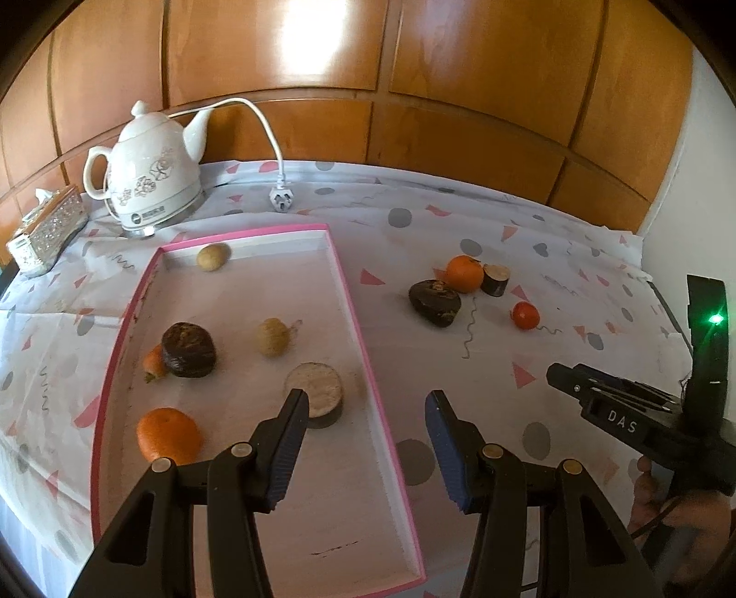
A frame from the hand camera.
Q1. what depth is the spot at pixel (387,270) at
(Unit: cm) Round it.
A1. 28 cm

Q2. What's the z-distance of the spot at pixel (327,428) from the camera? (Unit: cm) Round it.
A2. 17 cm

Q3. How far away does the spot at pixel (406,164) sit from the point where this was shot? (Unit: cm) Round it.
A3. 44 cm

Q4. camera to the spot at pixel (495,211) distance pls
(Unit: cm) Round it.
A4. 41 cm

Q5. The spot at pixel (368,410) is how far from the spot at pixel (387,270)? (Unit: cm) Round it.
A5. 16 cm

